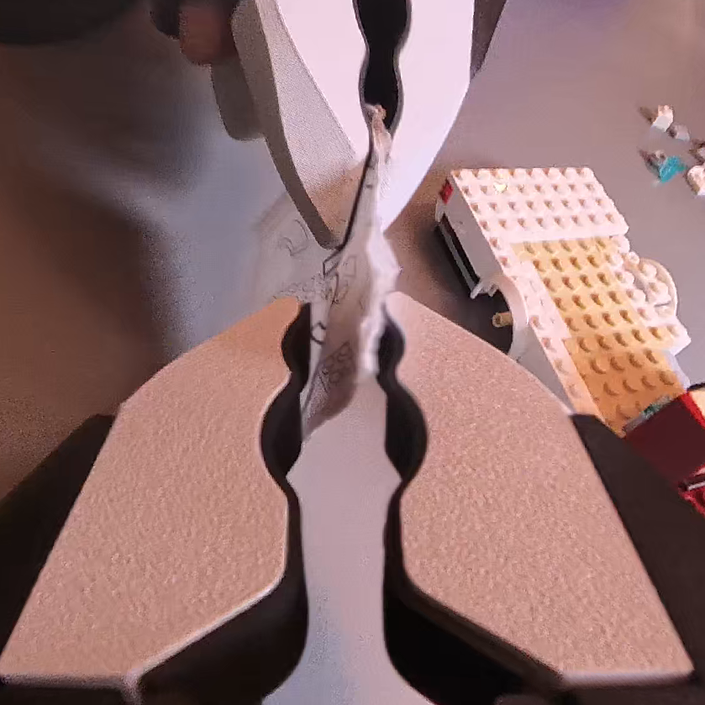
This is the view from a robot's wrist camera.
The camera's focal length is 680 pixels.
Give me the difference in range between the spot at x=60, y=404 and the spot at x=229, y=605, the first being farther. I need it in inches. Just about 4.3 inches.
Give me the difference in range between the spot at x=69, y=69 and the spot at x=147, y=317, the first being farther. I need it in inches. Just about 1.9 inches.
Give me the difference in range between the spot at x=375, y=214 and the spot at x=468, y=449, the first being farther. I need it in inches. Just about 1.6 inches.
